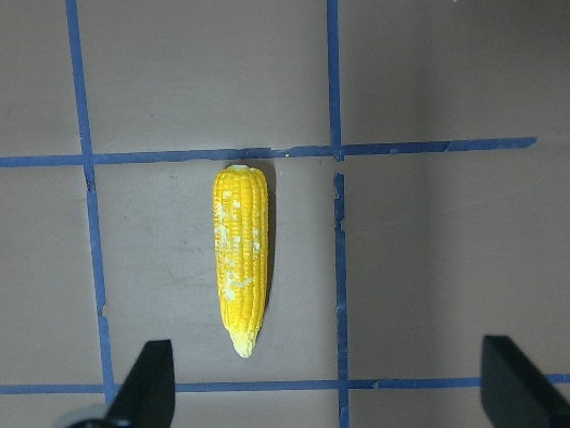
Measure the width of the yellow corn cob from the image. A grasp on the yellow corn cob requires a jaw opening of about 4.6 centimeters.
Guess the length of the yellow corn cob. Tip to tip, the yellow corn cob measures about 18.1 centimeters.
